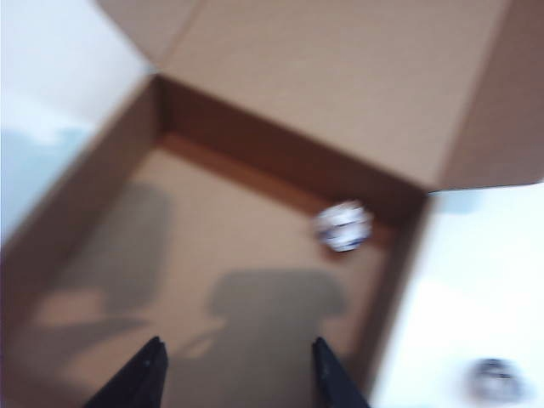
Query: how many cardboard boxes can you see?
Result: there's just one cardboard box.
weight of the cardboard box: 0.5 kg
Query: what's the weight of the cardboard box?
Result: 0.5 kg
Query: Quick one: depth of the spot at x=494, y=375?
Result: ~24.1 cm
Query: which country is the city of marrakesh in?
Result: morocco
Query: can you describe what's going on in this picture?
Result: a blurry view looks down into an open brown cardboard box with a crumpled whitish lump in one corner. another small greyish lump sits outside it on a pale surface, and two dark gripper fingers poke in at the bottom, with shadows falling across the inside of the box.
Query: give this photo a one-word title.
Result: unboxed
